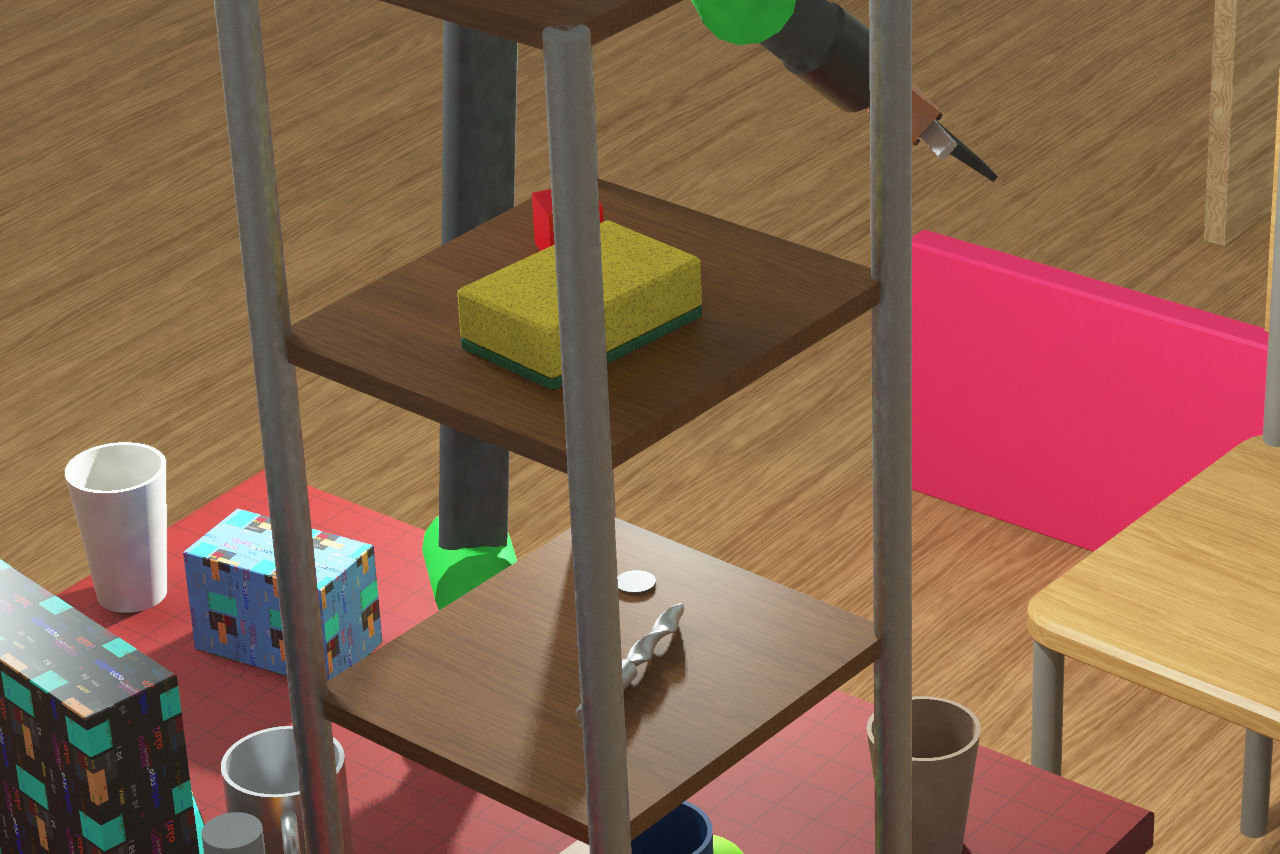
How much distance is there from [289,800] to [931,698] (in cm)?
40.7

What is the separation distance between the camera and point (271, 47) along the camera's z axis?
5372mm

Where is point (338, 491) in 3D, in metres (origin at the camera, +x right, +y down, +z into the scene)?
(-0.369, 0.079, 4.148)

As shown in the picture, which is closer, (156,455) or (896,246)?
(896,246)

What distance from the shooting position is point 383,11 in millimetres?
5484

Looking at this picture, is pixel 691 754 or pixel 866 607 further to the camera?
pixel 866 607

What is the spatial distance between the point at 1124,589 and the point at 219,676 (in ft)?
3.236

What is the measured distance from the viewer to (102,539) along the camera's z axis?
7.877ft

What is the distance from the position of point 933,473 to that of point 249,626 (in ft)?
5.963

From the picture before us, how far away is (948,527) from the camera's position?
401.7 centimetres

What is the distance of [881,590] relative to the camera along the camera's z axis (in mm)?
1915

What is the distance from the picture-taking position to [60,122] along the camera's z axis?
5149mm

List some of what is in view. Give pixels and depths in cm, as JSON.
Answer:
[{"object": "sponge", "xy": [526, 304], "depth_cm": 173.7}, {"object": "box", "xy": [250, 598], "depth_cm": 233.9}]

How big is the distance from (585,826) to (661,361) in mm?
250

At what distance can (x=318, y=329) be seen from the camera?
179.8cm

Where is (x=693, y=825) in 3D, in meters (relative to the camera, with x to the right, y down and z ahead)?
(0.031, 0.234, 1.995)

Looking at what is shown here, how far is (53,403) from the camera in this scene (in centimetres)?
437.3

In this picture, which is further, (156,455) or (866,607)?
(866,607)
